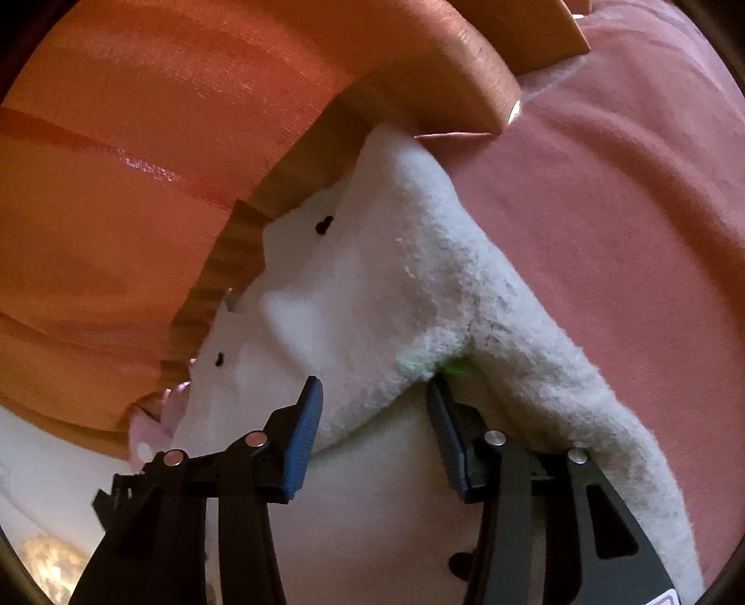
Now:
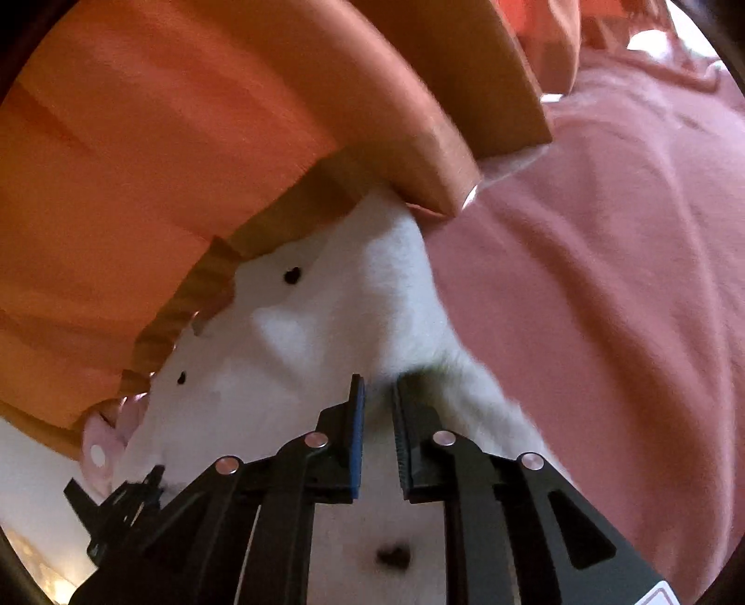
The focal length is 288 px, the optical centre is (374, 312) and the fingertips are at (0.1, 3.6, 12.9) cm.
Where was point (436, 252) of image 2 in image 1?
[489, 167]
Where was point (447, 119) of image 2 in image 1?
[472, 26]
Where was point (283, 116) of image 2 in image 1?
[288, 57]
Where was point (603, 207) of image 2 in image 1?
[664, 106]
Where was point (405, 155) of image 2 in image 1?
[434, 69]
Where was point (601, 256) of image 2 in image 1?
[679, 153]
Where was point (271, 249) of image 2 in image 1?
[299, 203]
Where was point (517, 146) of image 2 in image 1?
[553, 59]
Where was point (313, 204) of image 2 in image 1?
[341, 143]
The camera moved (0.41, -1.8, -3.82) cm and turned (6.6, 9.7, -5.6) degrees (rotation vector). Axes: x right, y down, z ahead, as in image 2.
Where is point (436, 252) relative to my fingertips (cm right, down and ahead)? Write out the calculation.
In image 1: (489, 167)
Lens distortion: too large to triangulate
Estimated depth: about 20.3 cm
Right of the camera: about 4.5 cm
Down from the camera: about -4.4 cm
Offset = (right, down, depth) - fingertips = (4.5, -4.4, 20.3) - (0.1, 3.6, 12.9) = (4.4, -8.0, 7.4) cm
Would the fingertips close on that exact spot? no
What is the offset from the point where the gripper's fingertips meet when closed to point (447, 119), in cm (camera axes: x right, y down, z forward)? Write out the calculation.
In image 1: (472, 26)
Lens distortion: too large to triangulate
Estimated depth: about 16.7 cm
Right of the camera: about 5.2 cm
Down from the camera: about -13.8 cm
Offset = (right, down, depth) - fingertips = (5.2, -13.8, 16.7) - (0.1, 3.6, 12.9) = (5.1, -17.4, 3.8) cm
Would the fingertips close on that exact spot? no
